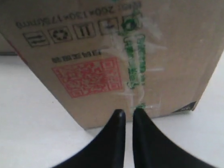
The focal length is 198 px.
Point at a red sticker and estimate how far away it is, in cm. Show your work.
Location: (88, 76)
Edge pixels: (61, 83), (120, 72)
Size in the image = sqrt((120 - 61)^2 + (83 - 72)^2) = 60 px
Real size: about 4.3 cm
Distance from the camera = focal length * real size / size in the image = 198 * 4.3 / 60 = 14.2 cm
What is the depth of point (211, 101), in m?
0.246
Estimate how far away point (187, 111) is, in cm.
23.9
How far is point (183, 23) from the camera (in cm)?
11.3
